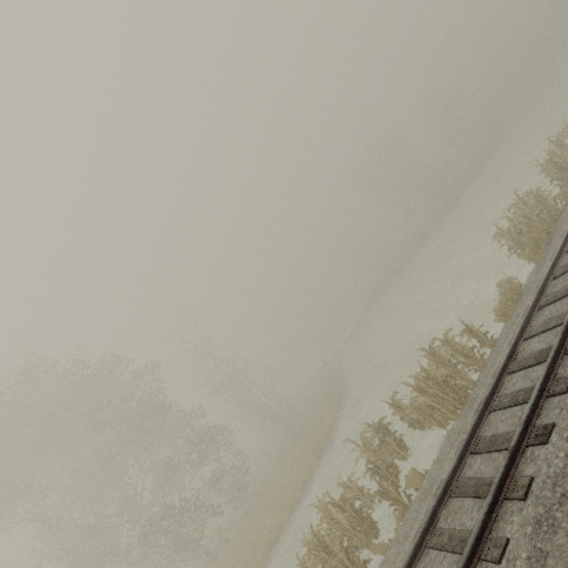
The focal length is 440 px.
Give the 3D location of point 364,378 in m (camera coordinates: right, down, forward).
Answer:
(5.11, 6.03, 26.94)

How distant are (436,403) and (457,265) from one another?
1729 cm

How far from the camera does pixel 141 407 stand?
2390 cm

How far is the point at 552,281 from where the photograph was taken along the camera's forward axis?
10.4 metres

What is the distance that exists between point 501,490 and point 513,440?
0.86 metres

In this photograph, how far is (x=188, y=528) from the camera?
69.4 feet

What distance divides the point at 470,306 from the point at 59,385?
78.9ft

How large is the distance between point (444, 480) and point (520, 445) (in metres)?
1.72

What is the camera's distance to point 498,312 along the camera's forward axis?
12.4 metres

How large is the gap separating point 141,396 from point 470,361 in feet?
68.4

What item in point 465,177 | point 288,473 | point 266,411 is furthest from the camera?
point 465,177

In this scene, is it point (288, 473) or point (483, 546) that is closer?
point (483, 546)

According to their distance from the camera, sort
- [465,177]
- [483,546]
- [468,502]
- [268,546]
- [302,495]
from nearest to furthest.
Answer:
1. [483,546]
2. [468,502]
3. [268,546]
4. [302,495]
5. [465,177]

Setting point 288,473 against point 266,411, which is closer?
point 288,473

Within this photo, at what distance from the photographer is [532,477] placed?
6.12m

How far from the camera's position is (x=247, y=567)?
1881cm

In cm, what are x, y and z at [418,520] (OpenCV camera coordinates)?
(269, 473, 821)

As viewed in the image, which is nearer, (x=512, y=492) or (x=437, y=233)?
(x=512, y=492)
